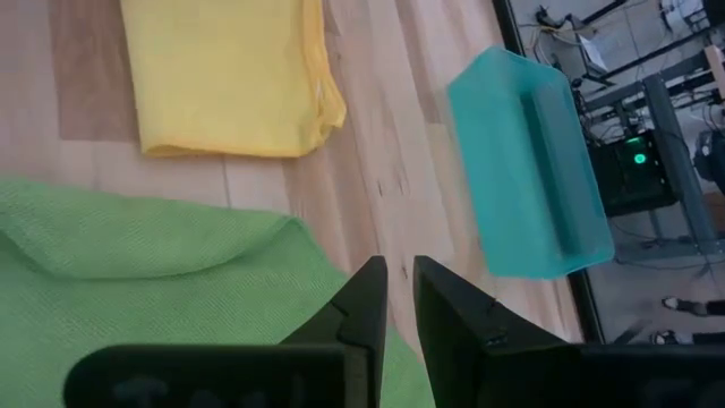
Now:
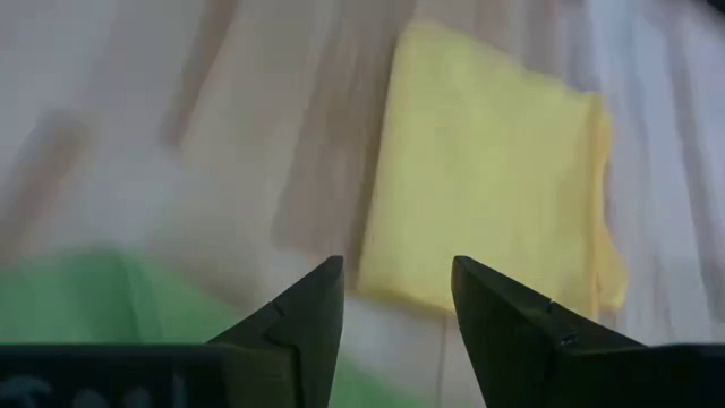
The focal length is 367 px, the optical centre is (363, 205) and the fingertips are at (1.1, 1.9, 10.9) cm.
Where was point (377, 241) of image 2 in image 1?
[147, 113]
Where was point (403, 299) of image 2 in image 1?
[183, 152]
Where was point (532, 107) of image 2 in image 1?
out of view
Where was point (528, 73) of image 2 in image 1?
out of view
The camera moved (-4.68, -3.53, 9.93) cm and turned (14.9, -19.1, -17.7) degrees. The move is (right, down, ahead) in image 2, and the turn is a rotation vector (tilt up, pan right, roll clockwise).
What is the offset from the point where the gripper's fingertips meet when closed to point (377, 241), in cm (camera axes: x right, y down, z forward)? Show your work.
Match in image 1: (147, 113)
Lens distortion: small
With the camera's turn undone = (147, 113) rotated by (-14.9, 19.1, 17.7) degrees = (311, 180)
Shift in x = 311 - 377 = -66 px
Pixels from centre = 311 - 363 = -52 px
Depth = (focal length * move right - pixels from centre * move ahead) / shift = (367 * (-4.68) - (-52) * 9.93) / (-66) = (-1717.56 - (-516.36)) / (-66) = -1201.2 / (-66) = 18.2 cm
Right of the camera = (x - centre x) * depth / focal length = (377 - 363) * 18.2 / 367 = 0.7 cm
Down from the camera = (y - centre y) * depth / focal length = (241 - 205) * 18.2 / 367 = 1.8 cm
Offset = (right, down, depth) - fingertips = (0.7, 1.8, 18.2) - (1.1, 1.9, 10.9) = (-0.4, -0.1, 7.3) cm
Between the fingers? no
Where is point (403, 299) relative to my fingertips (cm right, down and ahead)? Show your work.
Match in image 1: (183, 152)
Lens distortion: small
With the camera's turn undone = (183, 152) rotated by (-14.9, 19.1, 17.7) degrees = (326, 219)
Shift in y = 219 - 299 = -80 px
Pixels from centre = 219 - 205 = 14 px
Depth = (focal length * move down - pixels from centre * move ahead) / shift = (367 * (-3.53) - 14 * 9.93) / (-80) = (-1295.51 - 139.02) / (-80) = -1434.53 / (-80) = 17.9 cm
Right of the camera = (x - centre x) * depth / focal length = (403 - 363) * 17.9 / 367 = 2.0 cm
Down from the camera = (y - centre y) * depth / focal length = (299 - 205) * 17.9 / 367 = 4.6 cm
Offset = (right, down, depth) - fingertips = (2.0, 4.6, 17.9) - (1.1, 1.9, 10.9) = (0.9, 2.7, 7.0) cm
Between the fingers? no
